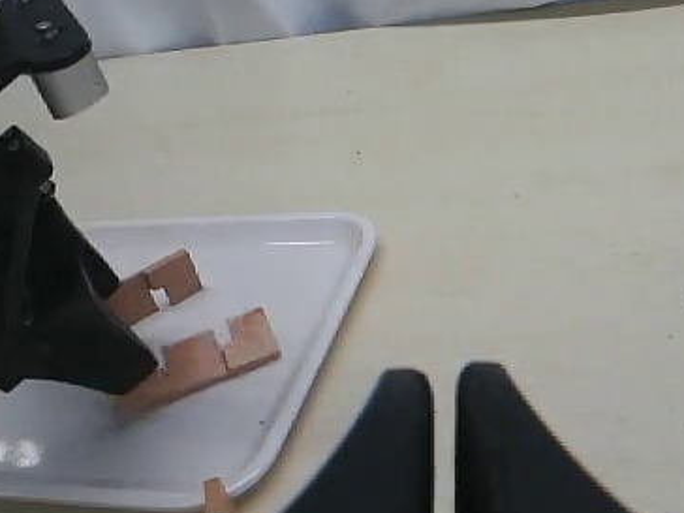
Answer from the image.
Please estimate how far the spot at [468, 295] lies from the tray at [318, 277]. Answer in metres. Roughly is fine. 0.08
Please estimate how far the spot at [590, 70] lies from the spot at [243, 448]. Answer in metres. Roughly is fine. 0.34
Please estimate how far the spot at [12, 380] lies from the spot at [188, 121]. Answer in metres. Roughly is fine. 0.35
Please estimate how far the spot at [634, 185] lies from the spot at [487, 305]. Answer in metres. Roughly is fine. 0.11
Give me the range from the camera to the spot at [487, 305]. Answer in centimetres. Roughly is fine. 43
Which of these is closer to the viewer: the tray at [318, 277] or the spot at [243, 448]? spot at [243, 448]
